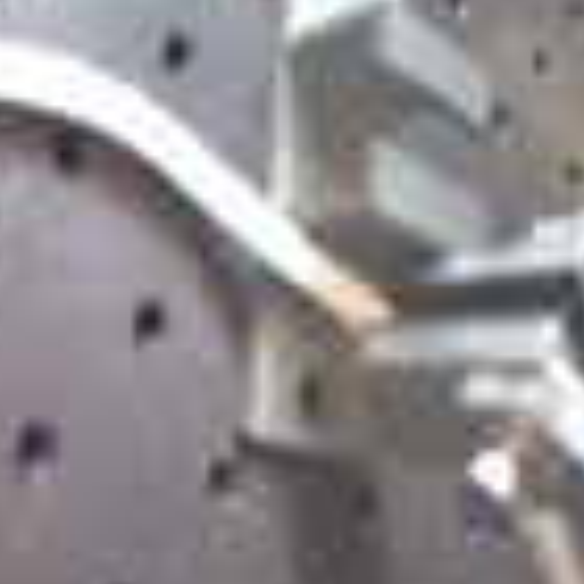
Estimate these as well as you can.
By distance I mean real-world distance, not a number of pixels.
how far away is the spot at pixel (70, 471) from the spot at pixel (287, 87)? Approximately 63 millimetres.
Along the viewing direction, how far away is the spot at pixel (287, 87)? Approximately 154 millimetres.
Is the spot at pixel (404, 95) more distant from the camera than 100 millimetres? Yep.
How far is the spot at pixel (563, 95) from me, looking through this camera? Approximately 218 millimetres.
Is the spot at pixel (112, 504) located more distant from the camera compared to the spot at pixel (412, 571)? Nope.
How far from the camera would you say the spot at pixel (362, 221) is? Approximately 137 millimetres.
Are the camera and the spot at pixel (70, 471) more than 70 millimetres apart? Yep.
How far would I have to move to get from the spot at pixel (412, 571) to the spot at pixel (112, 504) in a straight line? Approximately 71 millimetres.
